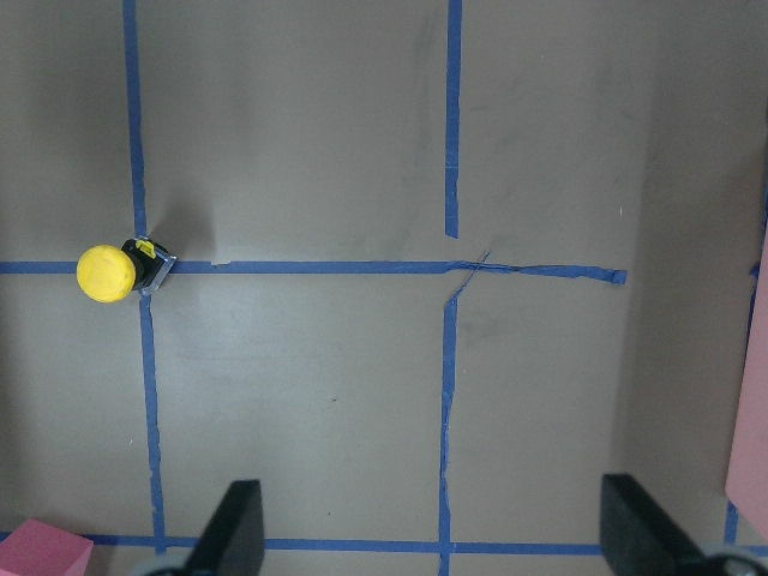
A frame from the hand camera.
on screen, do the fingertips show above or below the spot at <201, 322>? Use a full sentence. In the 2D image, the fingertips are below the spot at <201, 322>.
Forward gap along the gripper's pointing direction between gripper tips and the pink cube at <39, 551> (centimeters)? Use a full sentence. The fingertips would draw even with the pink cube at <39, 551> after a forward move of 26 cm.
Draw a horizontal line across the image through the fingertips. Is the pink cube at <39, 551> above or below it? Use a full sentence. The pink cube at <39, 551> appears below the fingertips in the image.
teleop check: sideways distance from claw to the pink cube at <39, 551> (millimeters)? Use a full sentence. Centering the tool tip on the pink cube at <39, 551> calls for a sideways translation of 292 mm left.
